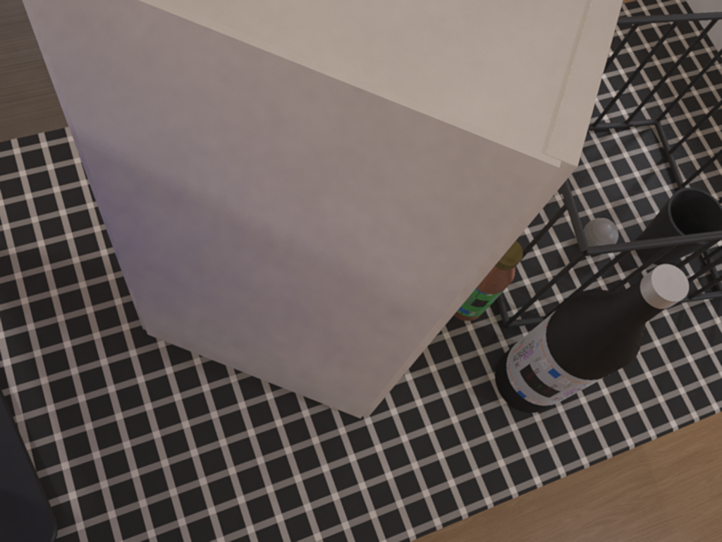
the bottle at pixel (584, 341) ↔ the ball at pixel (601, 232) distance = 0.28 meters.
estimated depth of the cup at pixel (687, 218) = 0.90 meters.
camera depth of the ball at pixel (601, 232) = 0.88 meters.
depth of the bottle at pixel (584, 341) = 0.64 meters.
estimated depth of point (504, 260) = 0.72 meters.
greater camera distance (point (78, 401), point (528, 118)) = Point (78, 401).
